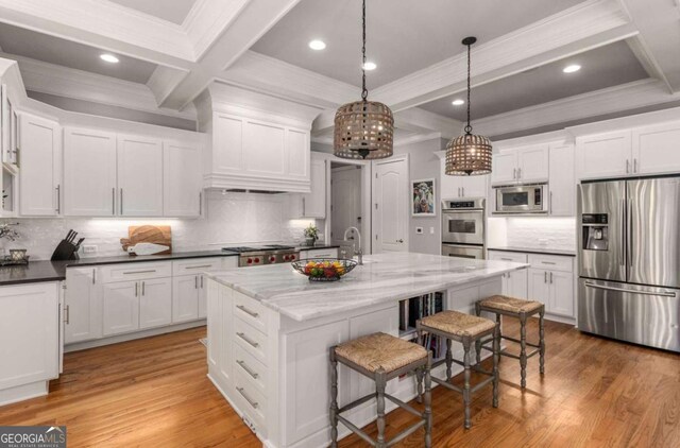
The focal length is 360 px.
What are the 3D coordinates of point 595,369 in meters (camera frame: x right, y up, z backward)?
(2.24, -1.28, -3.14)

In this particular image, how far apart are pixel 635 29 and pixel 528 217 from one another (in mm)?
2649

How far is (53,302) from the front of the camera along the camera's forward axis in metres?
2.67

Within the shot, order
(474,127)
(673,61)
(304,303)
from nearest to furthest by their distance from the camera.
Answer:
(304,303), (673,61), (474,127)

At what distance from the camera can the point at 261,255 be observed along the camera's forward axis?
15.1ft

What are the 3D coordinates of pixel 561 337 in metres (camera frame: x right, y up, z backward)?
(2.49, -1.27, -4.01)

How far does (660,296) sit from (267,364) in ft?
13.0

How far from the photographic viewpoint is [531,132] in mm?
5238

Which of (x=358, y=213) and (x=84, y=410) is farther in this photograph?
(x=358, y=213)

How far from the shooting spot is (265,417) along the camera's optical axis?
2.06 metres

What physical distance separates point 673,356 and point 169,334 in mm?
5190

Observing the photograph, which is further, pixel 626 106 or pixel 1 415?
pixel 626 106

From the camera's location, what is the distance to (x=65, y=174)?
362 centimetres

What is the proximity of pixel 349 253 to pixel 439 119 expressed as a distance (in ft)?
9.33

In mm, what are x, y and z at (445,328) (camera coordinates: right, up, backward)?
(696, -689, -2354)

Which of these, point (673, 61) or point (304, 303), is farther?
point (673, 61)

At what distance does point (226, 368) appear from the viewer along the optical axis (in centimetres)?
257

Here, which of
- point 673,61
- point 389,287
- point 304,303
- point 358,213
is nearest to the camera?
point 304,303

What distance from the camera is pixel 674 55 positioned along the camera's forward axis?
306cm

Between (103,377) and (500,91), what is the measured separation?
5228mm

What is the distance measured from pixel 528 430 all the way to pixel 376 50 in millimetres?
3367

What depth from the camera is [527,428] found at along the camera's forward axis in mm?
2271

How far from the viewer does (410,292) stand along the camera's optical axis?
2.12 metres
